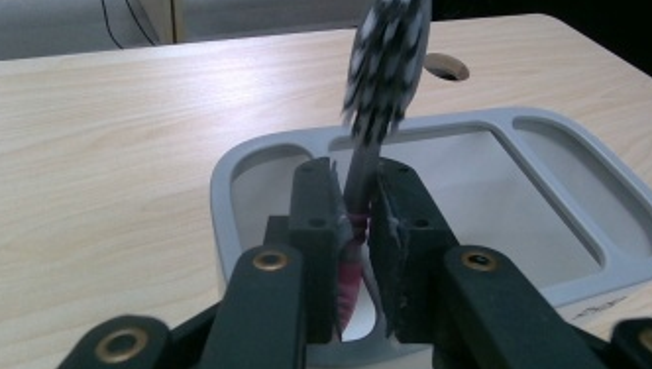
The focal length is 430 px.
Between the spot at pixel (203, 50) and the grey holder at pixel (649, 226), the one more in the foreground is the grey holder at pixel (649, 226).
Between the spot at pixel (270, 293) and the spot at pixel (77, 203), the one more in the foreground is the spot at pixel (270, 293).
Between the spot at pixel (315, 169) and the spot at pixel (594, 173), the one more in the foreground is the spot at pixel (315, 169).
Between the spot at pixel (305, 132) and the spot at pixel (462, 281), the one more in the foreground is the spot at pixel (462, 281).
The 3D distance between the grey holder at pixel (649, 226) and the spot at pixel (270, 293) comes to 148 millimetres.
